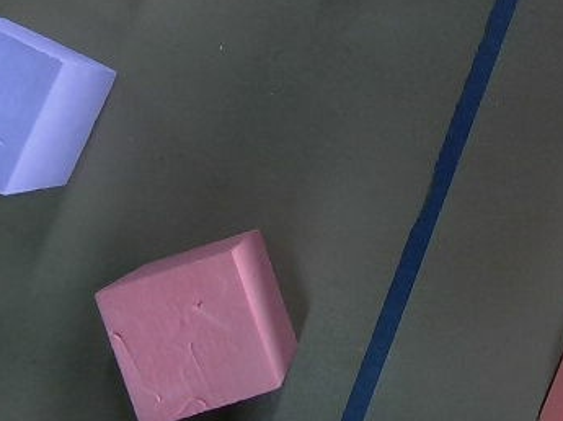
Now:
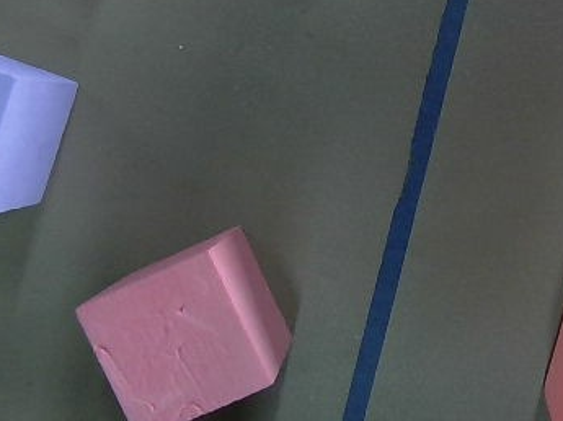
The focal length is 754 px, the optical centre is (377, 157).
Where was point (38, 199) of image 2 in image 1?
[64, 181]
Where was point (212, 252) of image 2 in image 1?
[235, 251]
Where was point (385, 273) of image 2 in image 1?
[396, 290]
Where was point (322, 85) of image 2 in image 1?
[354, 100]
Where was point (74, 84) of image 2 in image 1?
[113, 72]
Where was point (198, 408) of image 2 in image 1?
[203, 403]
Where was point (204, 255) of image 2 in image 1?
[227, 254]
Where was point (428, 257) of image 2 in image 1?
[439, 278]
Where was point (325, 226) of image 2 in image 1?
[342, 237]
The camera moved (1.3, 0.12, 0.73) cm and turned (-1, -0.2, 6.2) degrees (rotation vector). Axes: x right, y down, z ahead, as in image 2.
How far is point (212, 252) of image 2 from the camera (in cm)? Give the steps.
Same point in image 1: (235, 251)
Lens distortion: small
Corrected for the turn = (235, 251) rotated by (1, 0.2, -6.2) degrees = (248, 252)
Disparity in x = 248 - 212 = 36 px
Pixels from centre = 248 - 377 = -129 px
Depth = (focal length * move right - pixels from centre * move ahead) / disparity = (754 * 1.3 - (-129) * 0.73) / 36 = (980.2 - (-94.17)) / 36 = 1074.37 / 36 = 29.8 cm
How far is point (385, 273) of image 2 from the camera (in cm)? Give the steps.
Same point in image 1: (396, 290)
Lens distortion: small
Corrected for the turn = (396, 290) rotated by (1, 0.2, -6.2) degrees = (412, 274)
Disparity in x = 412 - 385 = 27 px
Pixels from centre = 412 - 377 = 35 px
Depth = (focal length * move right - pixels from centre * move ahead) / disparity = (754 * 1.3 - 35 * 0.73) / 27 = (980.2 - 25.55) / 27 = 954.65 / 27 = 35.4 cm
